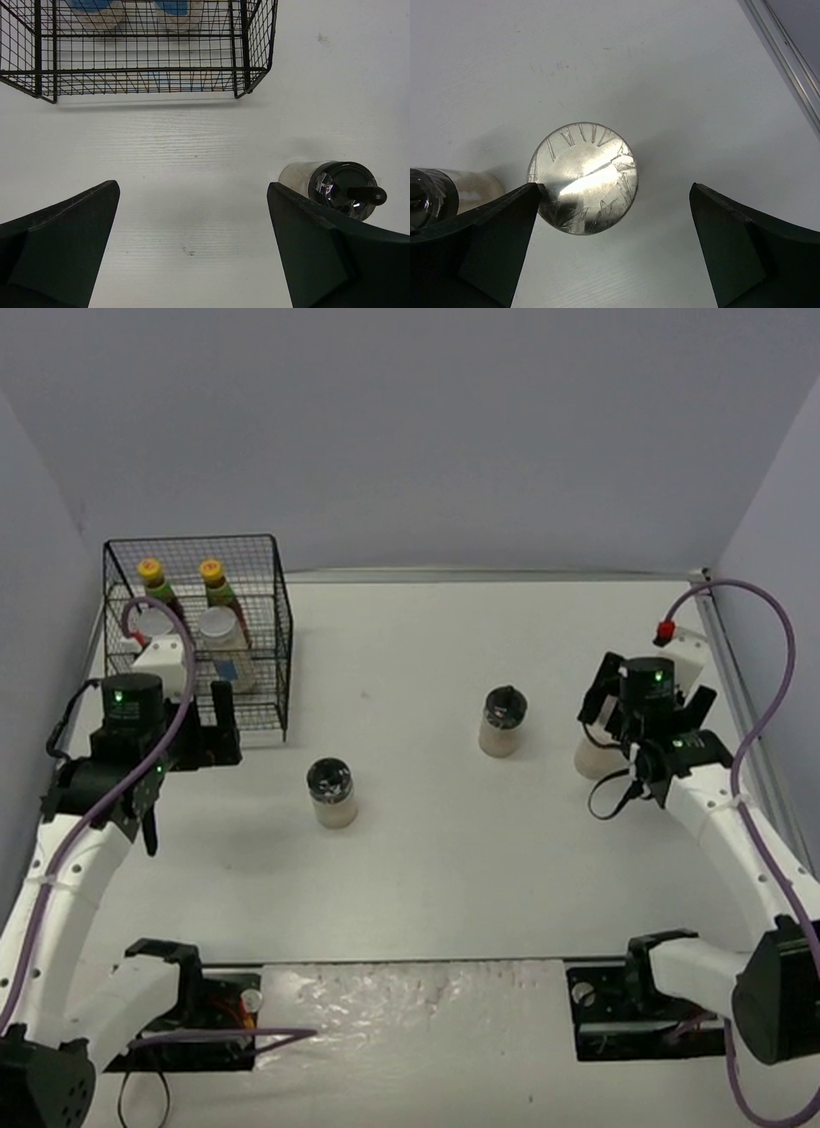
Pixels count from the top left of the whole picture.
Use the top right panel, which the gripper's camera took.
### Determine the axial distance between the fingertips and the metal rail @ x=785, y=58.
0.219 m more.

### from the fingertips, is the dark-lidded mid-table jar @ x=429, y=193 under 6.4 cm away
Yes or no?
No

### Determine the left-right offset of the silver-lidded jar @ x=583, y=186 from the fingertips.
Just about 0.017 m left.

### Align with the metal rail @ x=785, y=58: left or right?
Right!

